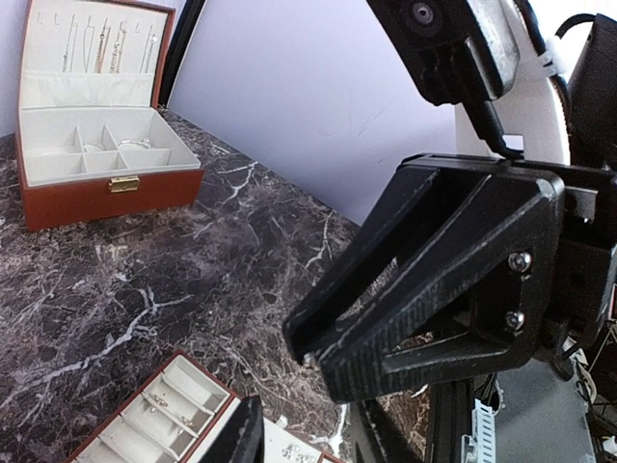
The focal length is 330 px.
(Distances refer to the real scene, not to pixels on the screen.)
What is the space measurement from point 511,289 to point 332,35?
24.16 inches

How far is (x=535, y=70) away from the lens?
8.1 centimetres

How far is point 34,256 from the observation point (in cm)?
26.0

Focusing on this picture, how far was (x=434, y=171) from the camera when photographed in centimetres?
10.8

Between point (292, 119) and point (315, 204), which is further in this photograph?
point (292, 119)

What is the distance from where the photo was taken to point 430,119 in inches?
22.29

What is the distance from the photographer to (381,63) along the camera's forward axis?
55.1 centimetres

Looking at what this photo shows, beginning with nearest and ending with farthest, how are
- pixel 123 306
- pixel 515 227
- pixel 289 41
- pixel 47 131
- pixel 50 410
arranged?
1. pixel 515 227
2. pixel 50 410
3. pixel 123 306
4. pixel 47 131
5. pixel 289 41

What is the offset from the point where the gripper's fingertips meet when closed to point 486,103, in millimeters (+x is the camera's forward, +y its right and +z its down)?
(1, 60, -97)

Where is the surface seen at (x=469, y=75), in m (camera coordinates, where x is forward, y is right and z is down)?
(0.083, 0.051, -0.047)

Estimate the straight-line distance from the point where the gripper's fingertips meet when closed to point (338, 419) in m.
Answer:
0.24

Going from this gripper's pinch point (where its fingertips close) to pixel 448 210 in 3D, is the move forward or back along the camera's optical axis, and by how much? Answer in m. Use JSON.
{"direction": "forward", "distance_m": 0.019}

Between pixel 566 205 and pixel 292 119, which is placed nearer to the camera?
pixel 566 205

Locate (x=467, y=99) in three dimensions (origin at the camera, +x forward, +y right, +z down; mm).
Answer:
(92, 54, -43)

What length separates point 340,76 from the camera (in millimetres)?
587

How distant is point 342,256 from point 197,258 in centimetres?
30.4

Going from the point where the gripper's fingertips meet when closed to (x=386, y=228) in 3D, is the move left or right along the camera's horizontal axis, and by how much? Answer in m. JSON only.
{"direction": "right", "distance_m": 0.024}

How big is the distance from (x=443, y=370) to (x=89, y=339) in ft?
0.91

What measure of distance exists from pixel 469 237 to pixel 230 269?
0.34 metres

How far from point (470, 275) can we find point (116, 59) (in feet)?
1.74

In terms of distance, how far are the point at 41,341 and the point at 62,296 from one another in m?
0.05

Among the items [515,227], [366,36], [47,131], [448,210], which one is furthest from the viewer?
[366,36]

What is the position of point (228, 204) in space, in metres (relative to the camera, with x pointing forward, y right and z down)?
(0.482, -0.108, -0.041)

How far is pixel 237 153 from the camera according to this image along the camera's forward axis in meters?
0.62

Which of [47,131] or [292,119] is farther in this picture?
[292,119]

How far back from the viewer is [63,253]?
0.28 metres

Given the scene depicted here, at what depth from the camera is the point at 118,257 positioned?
317 mm
